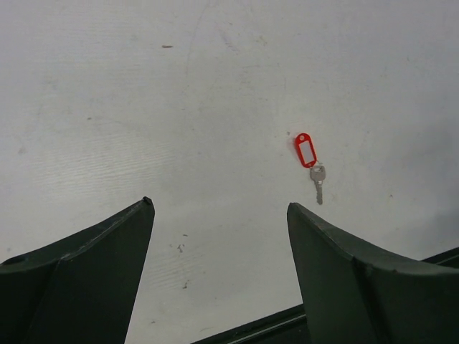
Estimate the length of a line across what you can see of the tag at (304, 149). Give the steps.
True size ≈ 4.7 cm
Edge pixels: (300, 134), (310, 167)
Apparent size = √((310 − 300)² + (167 − 134)²) = 34 px
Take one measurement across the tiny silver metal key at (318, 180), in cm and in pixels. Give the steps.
True size ≈ 5.1 cm
Edge pixels: (318, 165), (318, 203)
Apparent size = 203 − 165 = 38 px
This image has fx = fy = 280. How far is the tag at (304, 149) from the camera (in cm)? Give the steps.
Depth = focal length × true size ÷ apparent size = 280 × 4.7 ÷ 34 = 38.7 cm
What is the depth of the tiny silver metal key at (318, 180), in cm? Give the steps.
Depth = focal length × true size ÷ apparent size = 280 × 5.1 ÷ 38 = 37.6 cm
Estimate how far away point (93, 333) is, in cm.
8.8
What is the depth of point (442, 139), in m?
0.455
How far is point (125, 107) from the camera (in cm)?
31.4
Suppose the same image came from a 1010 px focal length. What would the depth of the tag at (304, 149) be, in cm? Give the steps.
Depth = focal length × true size ÷ apparent size = 1010 × 4.7 ÷ 34 = 139.6 cm
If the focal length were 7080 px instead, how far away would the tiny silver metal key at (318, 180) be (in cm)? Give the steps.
Depth = focal length × true size ÷ apparent size = 7080 × 5.1 ÷ 38 = 950.2 cm
